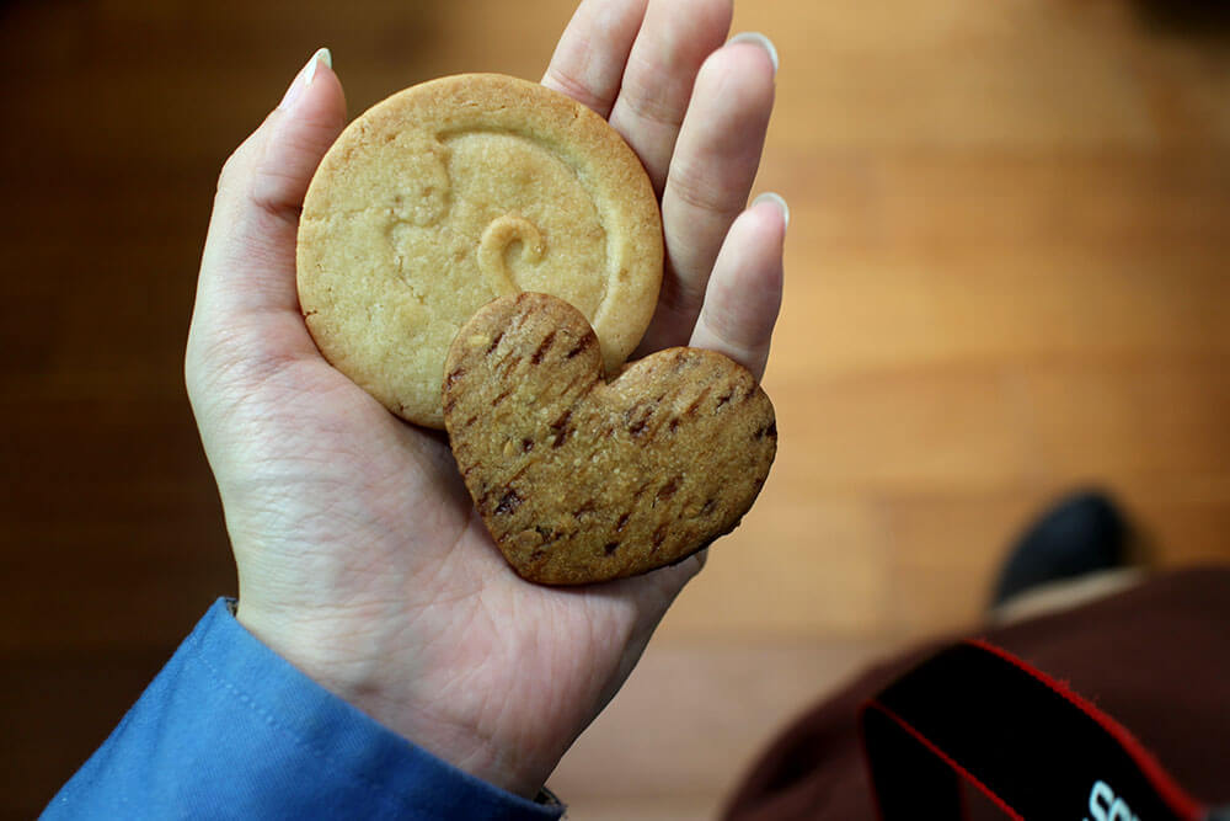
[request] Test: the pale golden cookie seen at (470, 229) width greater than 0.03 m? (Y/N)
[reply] Y
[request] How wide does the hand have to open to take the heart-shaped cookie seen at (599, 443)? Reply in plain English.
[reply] Maybe 0.062 m.
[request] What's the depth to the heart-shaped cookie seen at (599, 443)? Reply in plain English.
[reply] Its depth is about 0.237 m.
